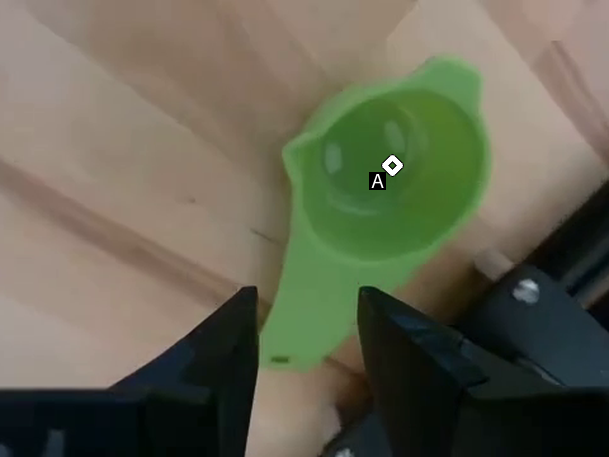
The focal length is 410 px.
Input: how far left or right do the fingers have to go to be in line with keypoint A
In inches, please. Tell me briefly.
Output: 1.3 inches right to line up with keypoint A.
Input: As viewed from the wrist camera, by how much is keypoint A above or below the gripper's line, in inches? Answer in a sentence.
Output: Keypoint A is 1.0 inches up.
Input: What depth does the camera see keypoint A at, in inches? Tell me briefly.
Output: 5.8 inches, roughly.
